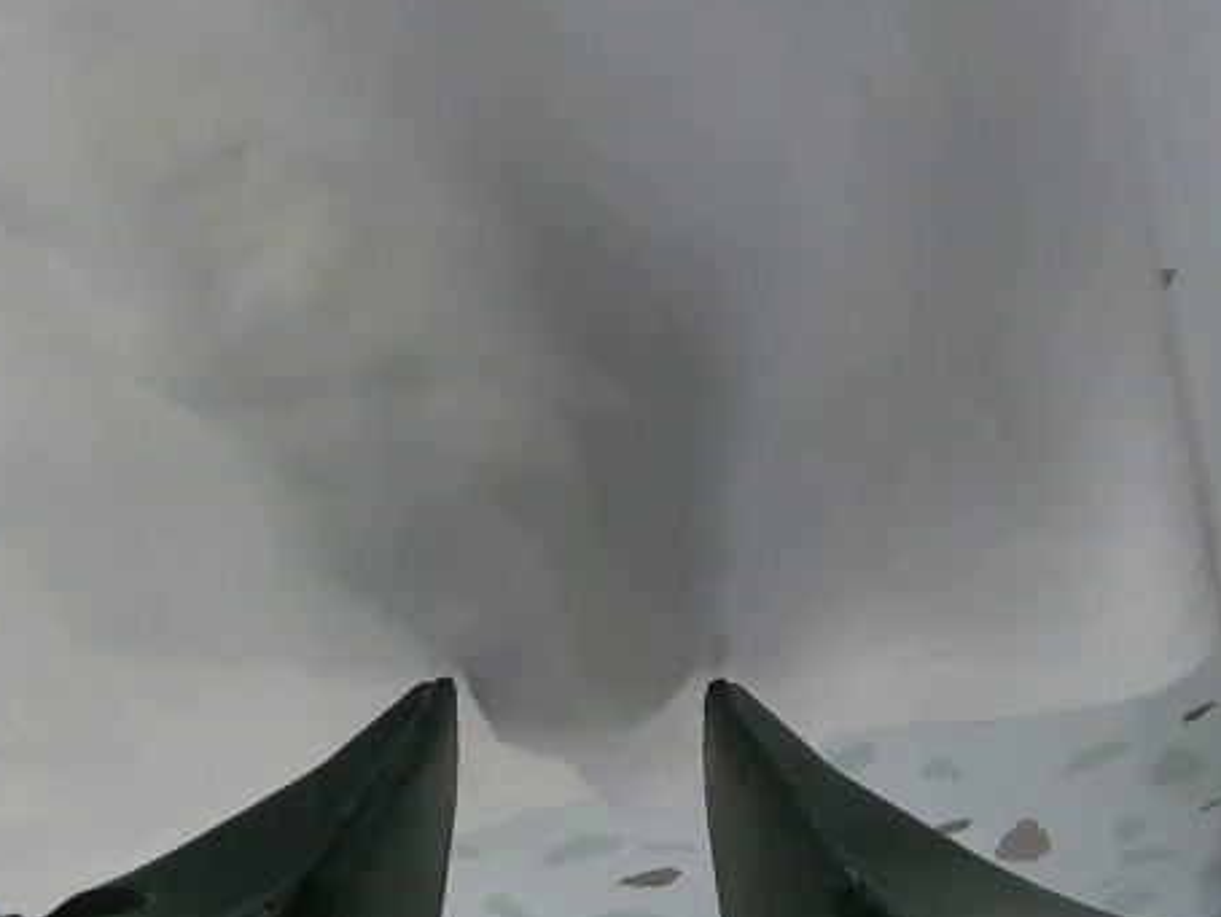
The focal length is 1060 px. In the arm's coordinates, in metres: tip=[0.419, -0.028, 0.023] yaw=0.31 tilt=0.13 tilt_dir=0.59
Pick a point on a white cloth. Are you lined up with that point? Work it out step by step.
White cloth: at (262, 318)
Where the gripper would land: (568, 635)
Offset right in the image ≈ -0.032 m
Offset up in the image ≈ 0.058 m
Image right, in the arm's axes = (cos(yaw), sin(yaw)) = (cos(0.31), sin(0.31)) = (0.952, 0.305)
Image up, in the arm's axes = (-sin(yaw), cos(yaw)) = (-0.305, 0.952)
Move = offset right × image right + offset up × image up = -0.032 × (0.952, 0.305) + 0.058 × (-0.305, 0.952) = (-0.048, 0.045) m
Goal = tip + move = (0.419, -0.028) + (-0.048, 0.045) = (0.371, 0.017) m
Length of the move = √((-0.048)² + 0.045²) = 0.066 m
Lined up (within 0.02 m)? 0.066 ≥ 0.02, so no
